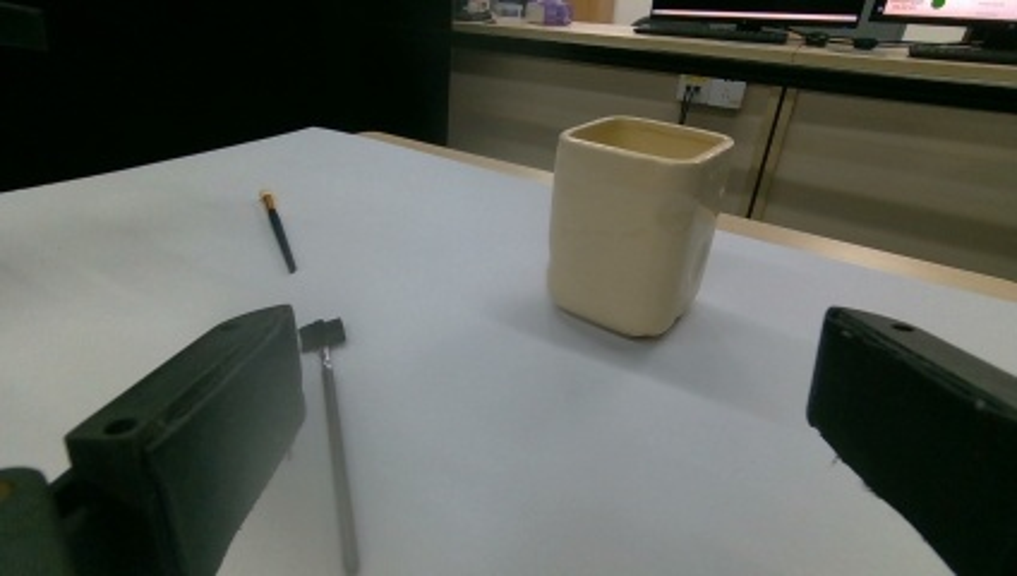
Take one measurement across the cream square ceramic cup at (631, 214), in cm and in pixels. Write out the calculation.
True size ≈ 13.2 cm
Edges: (609, 326), (650, 122)
Size in pixels = sqrt((650 - 609)^2 + (326 - 122)^2) = 208 px
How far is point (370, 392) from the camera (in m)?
0.262
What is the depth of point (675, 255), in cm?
27.7
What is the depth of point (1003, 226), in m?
1.197
